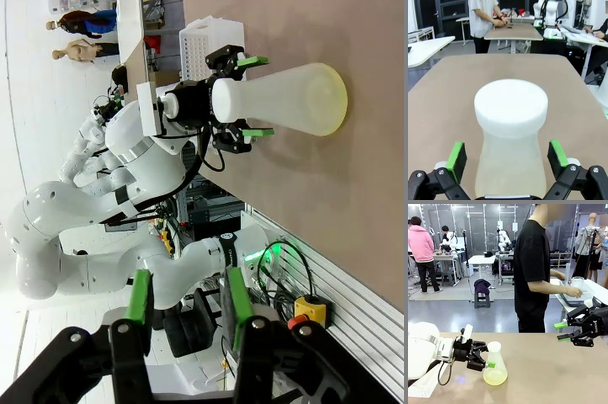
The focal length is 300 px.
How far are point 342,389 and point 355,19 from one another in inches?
15.78

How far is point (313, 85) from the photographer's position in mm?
345

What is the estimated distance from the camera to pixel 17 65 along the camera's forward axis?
3.159m

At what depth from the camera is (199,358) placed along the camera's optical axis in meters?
2.644

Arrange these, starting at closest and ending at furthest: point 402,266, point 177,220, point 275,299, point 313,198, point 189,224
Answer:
1. point 402,266
2. point 313,198
3. point 275,299
4. point 177,220
5. point 189,224

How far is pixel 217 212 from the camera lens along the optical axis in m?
2.277

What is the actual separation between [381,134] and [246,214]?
69.8cm

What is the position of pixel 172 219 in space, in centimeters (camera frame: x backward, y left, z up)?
(-214.5, 20.4, -12.2)

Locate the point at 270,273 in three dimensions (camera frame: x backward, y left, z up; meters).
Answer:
(-0.872, -0.205, -0.209)

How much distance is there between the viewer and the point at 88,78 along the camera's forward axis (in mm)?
3615

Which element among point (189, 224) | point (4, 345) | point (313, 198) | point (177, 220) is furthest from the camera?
point (4, 345)

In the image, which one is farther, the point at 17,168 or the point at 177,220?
the point at 17,168

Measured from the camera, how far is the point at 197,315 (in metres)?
2.966

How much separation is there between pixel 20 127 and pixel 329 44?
404.9 centimetres

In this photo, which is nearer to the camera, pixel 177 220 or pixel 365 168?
pixel 365 168

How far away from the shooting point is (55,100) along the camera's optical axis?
3515 mm

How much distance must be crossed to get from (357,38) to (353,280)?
0.475 meters

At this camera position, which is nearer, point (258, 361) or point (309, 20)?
point (258, 361)

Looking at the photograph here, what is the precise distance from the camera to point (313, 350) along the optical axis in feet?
0.293

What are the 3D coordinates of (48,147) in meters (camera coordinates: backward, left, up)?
(-3.658, 2.034, 0.737)

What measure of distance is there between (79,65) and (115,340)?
419.3 centimetres

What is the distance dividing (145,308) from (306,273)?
0.714 m

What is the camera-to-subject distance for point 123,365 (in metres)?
0.080
